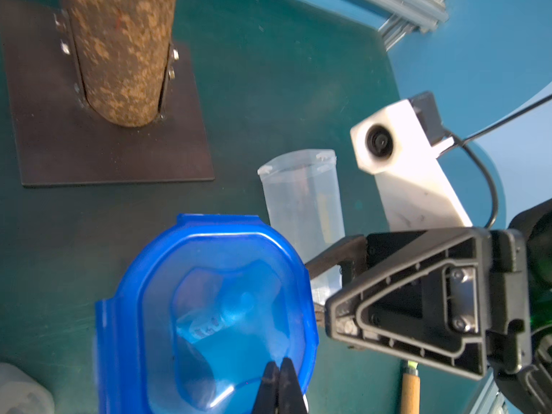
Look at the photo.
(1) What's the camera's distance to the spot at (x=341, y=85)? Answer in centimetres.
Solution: about 39.0 centimetres
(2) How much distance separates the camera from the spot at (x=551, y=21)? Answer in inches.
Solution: about 14.6 inches
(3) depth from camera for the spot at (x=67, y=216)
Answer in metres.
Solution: about 0.178 metres
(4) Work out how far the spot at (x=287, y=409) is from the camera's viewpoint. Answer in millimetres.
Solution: about 64 millimetres
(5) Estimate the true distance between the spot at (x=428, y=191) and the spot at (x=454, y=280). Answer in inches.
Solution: about 1.8 inches
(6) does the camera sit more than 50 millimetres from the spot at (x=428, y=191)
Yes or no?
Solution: yes
